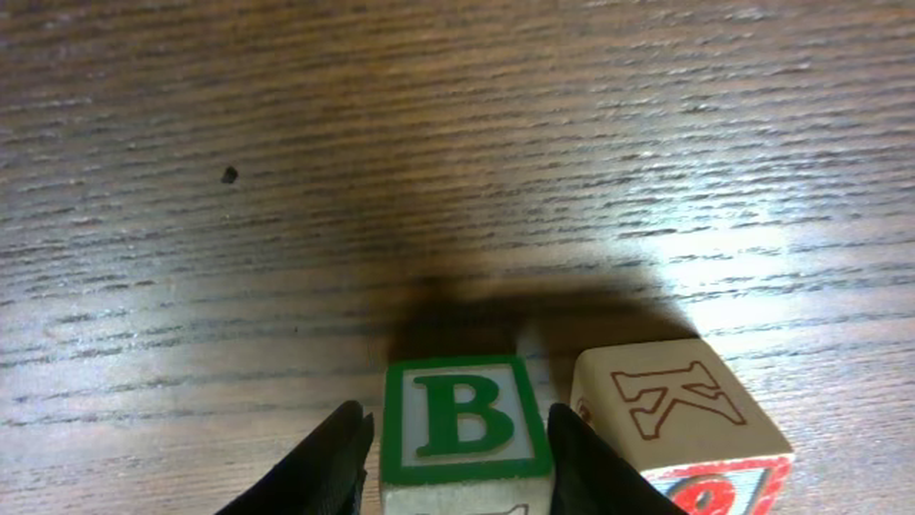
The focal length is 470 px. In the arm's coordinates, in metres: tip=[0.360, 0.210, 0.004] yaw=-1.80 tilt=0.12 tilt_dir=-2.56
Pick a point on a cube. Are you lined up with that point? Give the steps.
Cube: at (465, 445)
Spot straight below the gripper: (448, 383)
Gap right in the picture ~ 0.001 m
Gap up in the picture ~ 0.009 m (measured in the arm's xy plane; from this camera angle, the point appears below the landing spot)
Picture right, in the arm's axes = (cos(yaw), sin(yaw)) = (cos(-1.80), sin(-1.80)) = (-0.227, -0.974)
Picture up, in the arm's axes = (-sin(yaw), cos(yaw)) = (0.974, -0.227)
Move = gap right * picture right + gap up * picture up = 0.001 * (-0.227, -0.974) + 0.009 * (0.974, -0.227) = (0.009, -0.003) m
Target = tip + move = (0.360, 0.210) + (0.009, -0.003) = (0.369, 0.207) m
Distance to move = sqrt(0.009**2 + (-0.003)**2) = 0.009 m
Lined up (within 0.02 m)? 0.009 < 0.02, so yes
